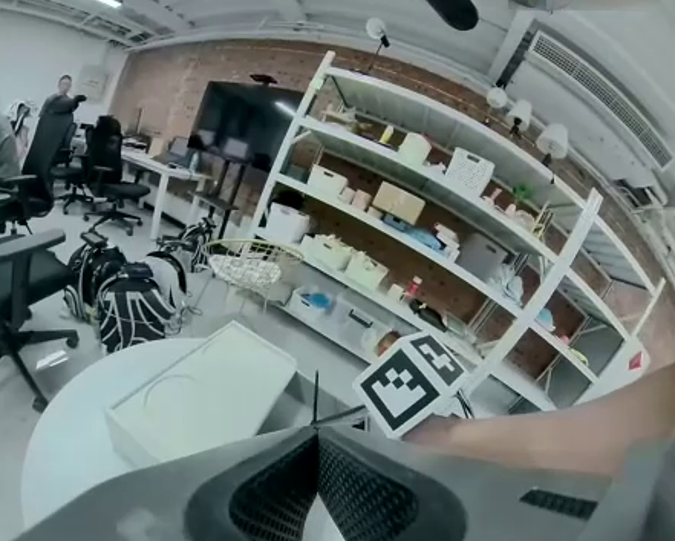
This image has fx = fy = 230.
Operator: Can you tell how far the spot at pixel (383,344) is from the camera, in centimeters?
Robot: 166.4 centimeters.
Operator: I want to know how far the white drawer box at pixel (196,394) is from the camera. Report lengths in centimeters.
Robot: 21.1 centimeters.
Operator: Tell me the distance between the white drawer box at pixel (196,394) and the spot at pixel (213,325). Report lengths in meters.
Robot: 1.296 meters.
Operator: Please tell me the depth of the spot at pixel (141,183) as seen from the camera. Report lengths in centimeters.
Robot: 241.9 centimeters.
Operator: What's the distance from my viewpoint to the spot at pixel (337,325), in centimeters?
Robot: 157.6 centimeters.
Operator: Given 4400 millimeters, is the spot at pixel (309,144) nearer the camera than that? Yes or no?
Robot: Yes.
